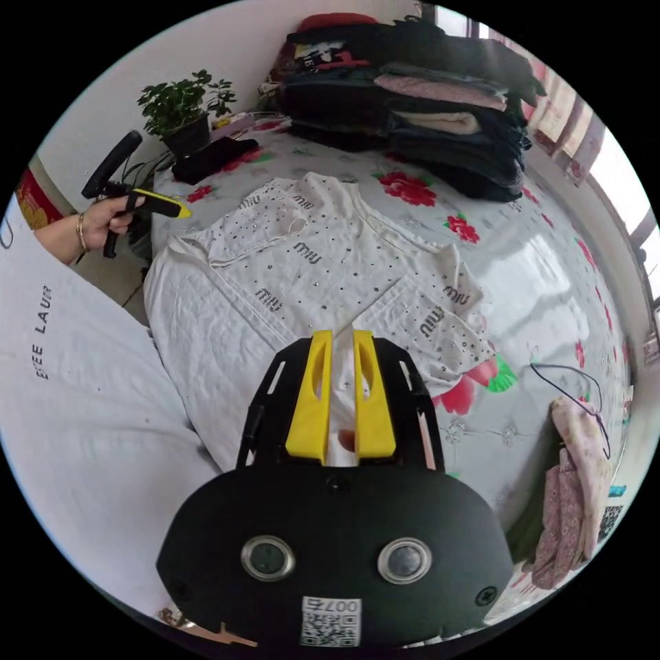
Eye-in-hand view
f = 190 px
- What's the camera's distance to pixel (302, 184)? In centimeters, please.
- Roughly 30.2 centimeters from the viewpoint.
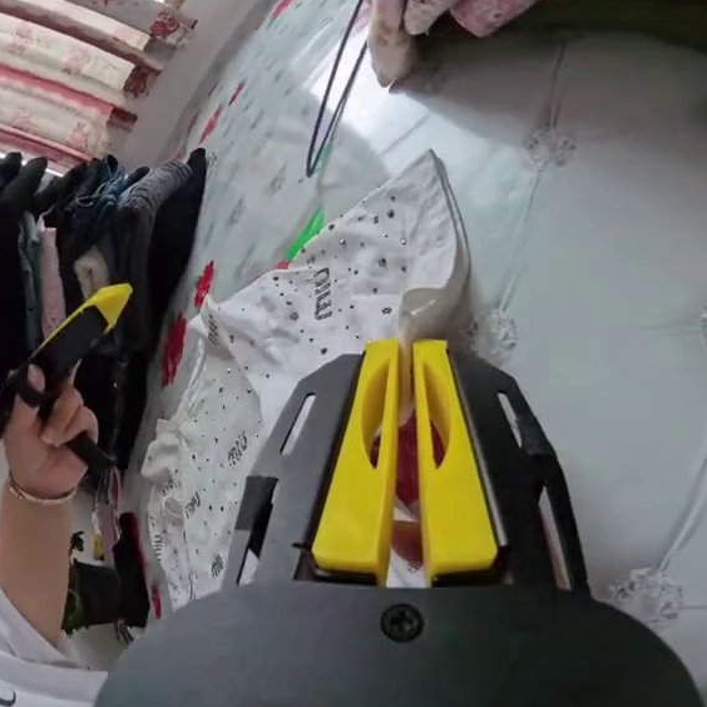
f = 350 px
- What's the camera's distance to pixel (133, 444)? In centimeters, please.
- Roughly 75.6 centimeters from the viewpoint.
